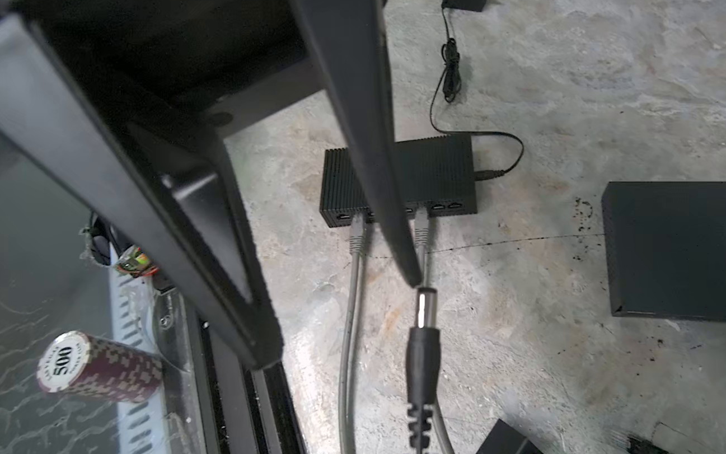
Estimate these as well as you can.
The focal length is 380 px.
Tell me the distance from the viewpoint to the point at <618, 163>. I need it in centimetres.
Approximately 31.3 centimetres.
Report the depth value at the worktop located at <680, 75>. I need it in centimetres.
Approximately 33.5 centimetres.
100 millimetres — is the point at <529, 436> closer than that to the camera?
No.
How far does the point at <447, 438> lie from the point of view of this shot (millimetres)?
Approximately 257 millimetres.
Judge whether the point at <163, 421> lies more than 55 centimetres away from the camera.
No.
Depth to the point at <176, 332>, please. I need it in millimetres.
Approximately 360 millimetres.
